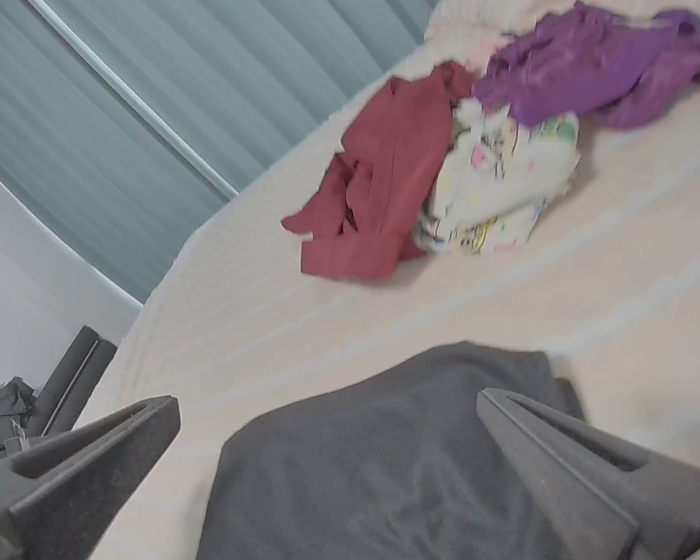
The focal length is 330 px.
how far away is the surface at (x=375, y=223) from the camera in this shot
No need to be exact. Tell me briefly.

It's 12 in away.

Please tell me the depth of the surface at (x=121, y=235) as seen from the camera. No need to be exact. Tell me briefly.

It's about 79 in away.

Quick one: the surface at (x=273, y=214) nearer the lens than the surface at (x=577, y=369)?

No

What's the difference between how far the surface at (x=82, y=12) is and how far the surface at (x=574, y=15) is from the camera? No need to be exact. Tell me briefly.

Estimated 29 in.

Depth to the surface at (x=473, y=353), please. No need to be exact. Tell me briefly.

9 in from the camera.

